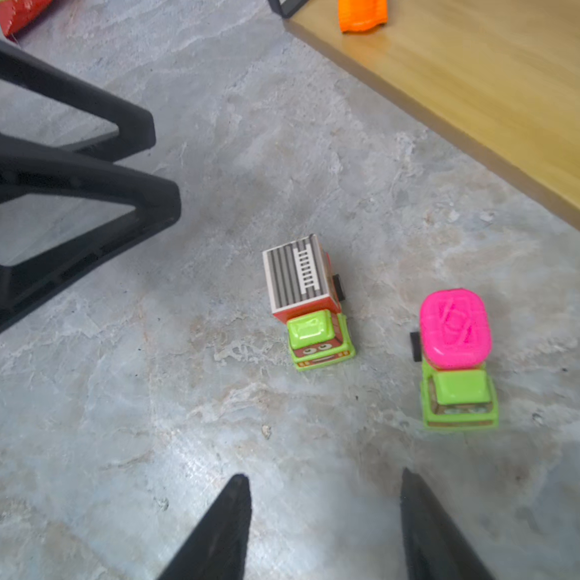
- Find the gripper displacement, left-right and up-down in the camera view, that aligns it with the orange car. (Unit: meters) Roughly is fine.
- 0.03 m right and 0.14 m up
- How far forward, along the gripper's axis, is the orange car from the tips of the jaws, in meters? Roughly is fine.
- 0.19 m
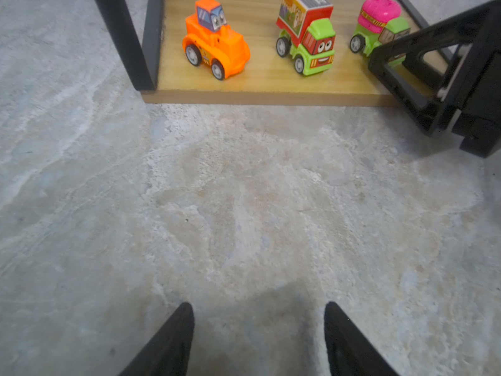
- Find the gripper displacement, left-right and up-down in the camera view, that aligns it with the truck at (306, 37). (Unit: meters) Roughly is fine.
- 0.04 m right and 0.11 m up
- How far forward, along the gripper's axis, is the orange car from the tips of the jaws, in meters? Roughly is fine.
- 0.11 m
